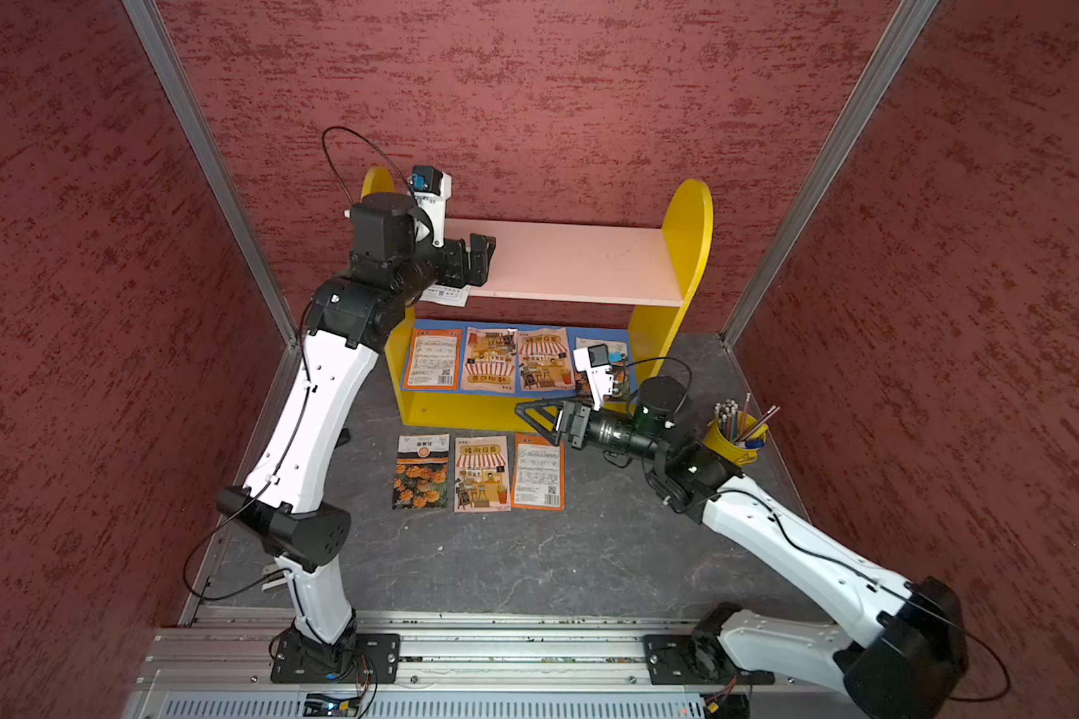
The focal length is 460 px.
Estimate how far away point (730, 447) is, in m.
0.90
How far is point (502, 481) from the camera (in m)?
0.96
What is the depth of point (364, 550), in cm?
87.1
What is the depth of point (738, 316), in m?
1.19
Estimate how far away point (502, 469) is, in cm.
97.7
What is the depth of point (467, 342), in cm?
101.4
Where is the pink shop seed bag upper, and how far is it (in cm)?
(481, 462), 98.4 cm
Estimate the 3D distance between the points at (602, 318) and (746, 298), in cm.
35.2
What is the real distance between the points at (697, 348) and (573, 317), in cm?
33.6
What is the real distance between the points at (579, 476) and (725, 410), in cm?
31.5
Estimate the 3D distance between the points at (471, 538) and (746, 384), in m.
0.83
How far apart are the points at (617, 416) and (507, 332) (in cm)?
44.8
